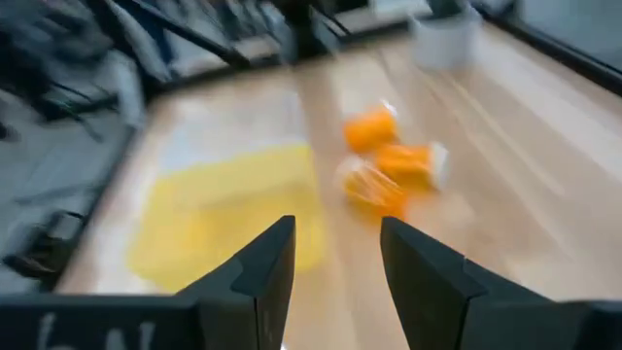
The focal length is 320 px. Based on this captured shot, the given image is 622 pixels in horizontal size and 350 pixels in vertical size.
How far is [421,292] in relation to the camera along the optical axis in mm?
76

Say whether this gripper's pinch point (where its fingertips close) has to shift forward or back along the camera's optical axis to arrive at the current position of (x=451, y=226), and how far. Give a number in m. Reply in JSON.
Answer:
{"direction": "forward", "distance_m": 0.201}

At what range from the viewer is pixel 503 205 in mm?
314

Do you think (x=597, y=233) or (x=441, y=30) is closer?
(x=597, y=233)

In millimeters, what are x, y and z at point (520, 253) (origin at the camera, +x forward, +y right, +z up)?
(275, 185, -68)

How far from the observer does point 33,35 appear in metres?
0.71

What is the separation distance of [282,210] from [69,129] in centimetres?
235.1

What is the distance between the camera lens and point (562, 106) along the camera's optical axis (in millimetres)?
402

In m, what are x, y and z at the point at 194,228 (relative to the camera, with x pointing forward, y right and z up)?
(0.380, -0.142, -0.064)

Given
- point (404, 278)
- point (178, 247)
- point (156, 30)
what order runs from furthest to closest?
point (156, 30)
point (178, 247)
point (404, 278)

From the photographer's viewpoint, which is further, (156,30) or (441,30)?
(156,30)

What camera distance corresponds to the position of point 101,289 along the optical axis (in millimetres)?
345

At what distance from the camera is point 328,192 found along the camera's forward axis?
37.9 cm

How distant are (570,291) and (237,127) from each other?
47.6cm

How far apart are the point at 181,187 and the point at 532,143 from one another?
41.7 cm

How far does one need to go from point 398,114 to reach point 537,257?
0.867 feet

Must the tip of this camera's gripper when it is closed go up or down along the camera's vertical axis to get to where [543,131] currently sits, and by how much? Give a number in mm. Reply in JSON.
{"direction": "up", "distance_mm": 72}

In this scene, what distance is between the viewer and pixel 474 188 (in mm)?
338

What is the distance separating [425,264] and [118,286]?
37.5cm

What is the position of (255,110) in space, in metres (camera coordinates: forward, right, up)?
(0.570, -0.102, 0.119)

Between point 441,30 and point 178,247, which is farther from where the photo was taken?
point 441,30

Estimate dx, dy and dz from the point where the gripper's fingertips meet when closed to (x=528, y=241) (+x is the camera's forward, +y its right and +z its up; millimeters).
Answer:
(172, 185, -41)

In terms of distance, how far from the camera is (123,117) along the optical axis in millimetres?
651

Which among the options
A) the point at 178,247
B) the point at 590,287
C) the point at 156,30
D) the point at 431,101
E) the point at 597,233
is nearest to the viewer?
the point at 590,287

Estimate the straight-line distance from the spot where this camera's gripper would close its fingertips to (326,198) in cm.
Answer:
26.5

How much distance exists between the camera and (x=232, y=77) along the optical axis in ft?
2.30

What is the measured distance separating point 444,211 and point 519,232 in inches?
2.66
